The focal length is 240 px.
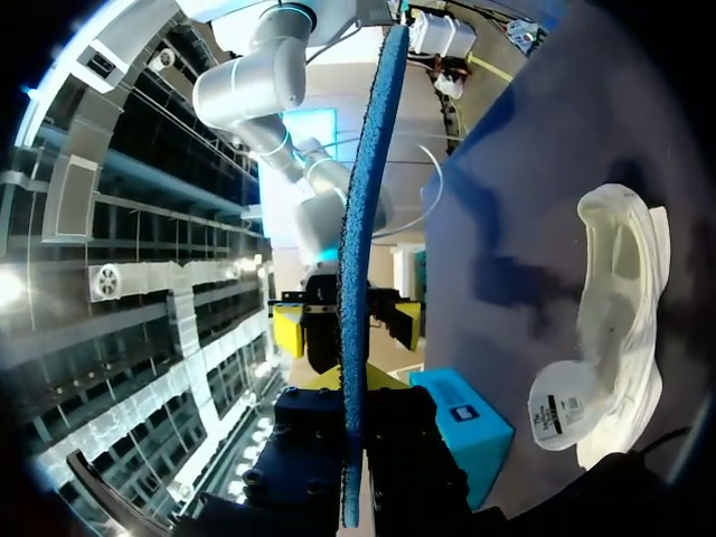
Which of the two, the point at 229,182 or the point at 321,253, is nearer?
the point at 321,253

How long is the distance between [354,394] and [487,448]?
42.9 cm

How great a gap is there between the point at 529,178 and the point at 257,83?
453 mm

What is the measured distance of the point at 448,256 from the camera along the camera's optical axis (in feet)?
2.346

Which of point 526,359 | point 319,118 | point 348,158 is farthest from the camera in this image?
point 348,158

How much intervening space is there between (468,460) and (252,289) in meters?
7.045

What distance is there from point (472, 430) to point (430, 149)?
232.4 centimetres

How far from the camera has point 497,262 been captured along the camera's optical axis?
0.430 meters

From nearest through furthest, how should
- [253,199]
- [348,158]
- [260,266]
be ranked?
[348,158]
[253,199]
[260,266]

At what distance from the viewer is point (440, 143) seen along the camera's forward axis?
201.7 centimetres

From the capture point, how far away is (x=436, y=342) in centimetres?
80.9

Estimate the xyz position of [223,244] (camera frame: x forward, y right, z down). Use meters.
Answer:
(5.347, -3.392, -0.755)

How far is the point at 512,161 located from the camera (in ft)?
1.084

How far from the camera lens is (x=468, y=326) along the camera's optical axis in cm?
56.4

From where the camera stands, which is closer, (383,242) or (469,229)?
(469,229)

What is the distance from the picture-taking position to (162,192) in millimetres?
3210

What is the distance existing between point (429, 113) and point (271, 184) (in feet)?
5.814

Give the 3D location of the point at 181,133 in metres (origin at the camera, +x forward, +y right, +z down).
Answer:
(3.131, -3.483, -2.807)

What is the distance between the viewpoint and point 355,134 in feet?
6.398

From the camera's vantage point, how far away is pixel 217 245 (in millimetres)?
5133

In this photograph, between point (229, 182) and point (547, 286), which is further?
point (229, 182)

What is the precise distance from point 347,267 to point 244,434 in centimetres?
698.7

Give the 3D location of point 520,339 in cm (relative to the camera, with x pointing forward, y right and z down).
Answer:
(33.9, 29.6, 11.8)
